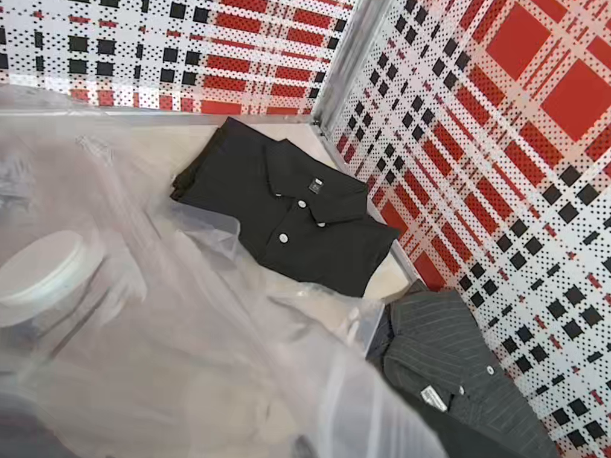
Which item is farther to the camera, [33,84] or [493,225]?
[33,84]

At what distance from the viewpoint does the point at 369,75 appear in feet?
2.377

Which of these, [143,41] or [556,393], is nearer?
[556,393]

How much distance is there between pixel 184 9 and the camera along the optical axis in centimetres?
59.3

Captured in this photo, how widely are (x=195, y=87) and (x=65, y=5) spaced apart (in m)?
0.190

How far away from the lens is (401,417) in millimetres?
91

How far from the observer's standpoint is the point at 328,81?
0.778 metres

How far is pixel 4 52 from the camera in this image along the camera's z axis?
56.4 cm

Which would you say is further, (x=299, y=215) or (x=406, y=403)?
(x=299, y=215)

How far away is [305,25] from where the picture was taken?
0.676 metres

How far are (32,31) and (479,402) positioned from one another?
27.79 inches

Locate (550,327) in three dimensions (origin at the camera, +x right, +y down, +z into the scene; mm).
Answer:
(344, 131, 520)

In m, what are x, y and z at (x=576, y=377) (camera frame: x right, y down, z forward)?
(0.369, 0.191, 0.500)

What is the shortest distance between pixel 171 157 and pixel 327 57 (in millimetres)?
327

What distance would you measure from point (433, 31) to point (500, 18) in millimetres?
117

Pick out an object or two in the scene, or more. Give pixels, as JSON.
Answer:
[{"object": "round white valve", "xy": [35, 278]}]

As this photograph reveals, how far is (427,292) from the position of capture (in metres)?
0.586

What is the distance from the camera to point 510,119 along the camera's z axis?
1.686 ft
